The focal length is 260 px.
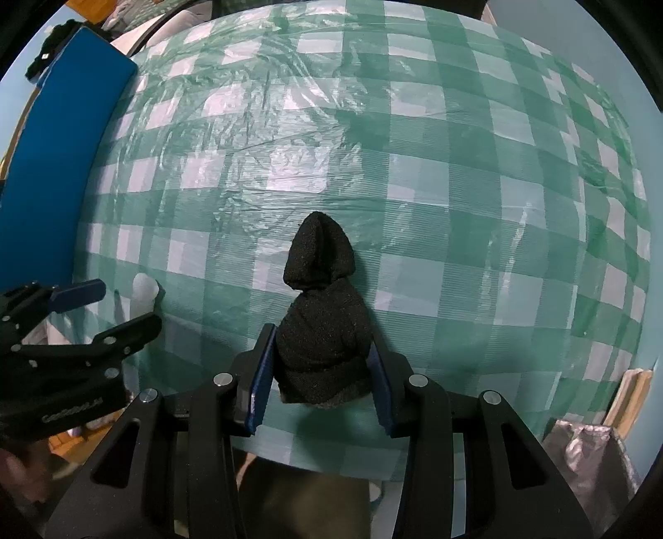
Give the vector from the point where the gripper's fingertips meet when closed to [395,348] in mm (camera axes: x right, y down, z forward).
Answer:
(39, 7, 0)

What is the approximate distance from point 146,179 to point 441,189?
0.212 metres

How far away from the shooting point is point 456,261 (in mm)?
124

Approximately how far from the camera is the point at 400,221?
0.130 m

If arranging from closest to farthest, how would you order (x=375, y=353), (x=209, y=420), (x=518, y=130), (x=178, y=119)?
(x=209, y=420) < (x=375, y=353) < (x=518, y=130) < (x=178, y=119)

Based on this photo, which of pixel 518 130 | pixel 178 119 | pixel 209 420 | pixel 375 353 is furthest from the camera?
pixel 178 119

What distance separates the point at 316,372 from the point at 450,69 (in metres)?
0.206

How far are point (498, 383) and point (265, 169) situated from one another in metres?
0.192

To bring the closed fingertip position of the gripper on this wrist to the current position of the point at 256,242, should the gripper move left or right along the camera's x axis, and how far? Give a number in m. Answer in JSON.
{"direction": "left", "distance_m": 0.038}

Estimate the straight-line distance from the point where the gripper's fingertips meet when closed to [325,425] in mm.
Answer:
59

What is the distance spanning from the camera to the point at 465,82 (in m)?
0.120

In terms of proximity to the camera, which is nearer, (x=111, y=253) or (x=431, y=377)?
(x=431, y=377)

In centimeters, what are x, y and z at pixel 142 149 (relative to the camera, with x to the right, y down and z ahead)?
(-15.5, -10.3, 16.4)

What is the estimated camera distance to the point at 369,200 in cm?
13.3

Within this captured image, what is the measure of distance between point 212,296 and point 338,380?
3.74 inches

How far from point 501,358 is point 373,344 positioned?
8.9 cm

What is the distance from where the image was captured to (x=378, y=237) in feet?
0.433

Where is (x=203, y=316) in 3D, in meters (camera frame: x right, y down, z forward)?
(-0.076, 0.030, 0.150)

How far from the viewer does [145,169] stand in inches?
6.40

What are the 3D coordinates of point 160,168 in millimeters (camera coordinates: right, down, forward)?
(-124, -77, 159)

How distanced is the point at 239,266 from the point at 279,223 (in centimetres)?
3.5

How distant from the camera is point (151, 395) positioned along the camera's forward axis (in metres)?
0.061

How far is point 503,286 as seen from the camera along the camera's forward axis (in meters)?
0.117

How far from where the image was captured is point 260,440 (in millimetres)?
142

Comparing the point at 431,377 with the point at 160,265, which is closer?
the point at 431,377

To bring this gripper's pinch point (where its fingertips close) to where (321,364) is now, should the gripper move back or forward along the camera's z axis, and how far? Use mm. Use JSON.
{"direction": "back", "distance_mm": 35}

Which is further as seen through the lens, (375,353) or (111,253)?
(111,253)
